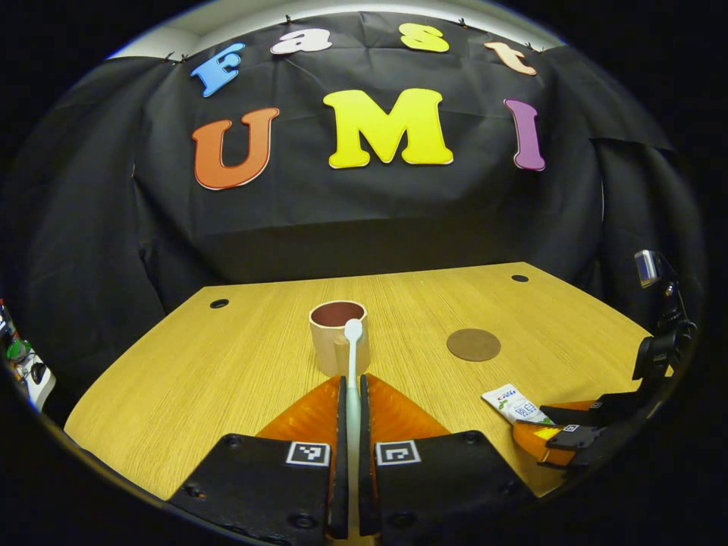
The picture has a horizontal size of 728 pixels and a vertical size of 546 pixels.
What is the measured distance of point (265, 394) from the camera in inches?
10.46

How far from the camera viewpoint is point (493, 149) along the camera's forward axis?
55.0 centimetres

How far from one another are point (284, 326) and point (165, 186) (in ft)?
2.198

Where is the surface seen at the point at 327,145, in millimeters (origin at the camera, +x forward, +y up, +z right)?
(575, 395, -97)

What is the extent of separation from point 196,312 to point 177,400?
0.318 meters

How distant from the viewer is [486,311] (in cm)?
44.5

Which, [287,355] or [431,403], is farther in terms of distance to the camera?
[287,355]

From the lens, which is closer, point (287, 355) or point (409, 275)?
point (287, 355)

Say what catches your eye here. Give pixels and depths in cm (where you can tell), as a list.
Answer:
- toothbrush (351, 356)
- wooden desktop (191, 379): 27.2 cm
- coaster (473, 344): 35.0 cm

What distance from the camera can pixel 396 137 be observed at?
0.564m

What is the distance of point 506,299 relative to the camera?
1.581ft

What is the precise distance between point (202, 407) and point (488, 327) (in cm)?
48.5

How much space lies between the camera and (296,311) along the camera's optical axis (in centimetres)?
49.6

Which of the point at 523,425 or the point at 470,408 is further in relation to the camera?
the point at 470,408

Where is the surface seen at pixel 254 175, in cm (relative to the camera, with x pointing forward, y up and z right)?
(58.6, 31.7, -30.6)

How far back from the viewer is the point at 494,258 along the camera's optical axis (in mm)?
688

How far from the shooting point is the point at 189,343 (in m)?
0.363

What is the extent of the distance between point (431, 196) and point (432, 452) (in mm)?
649
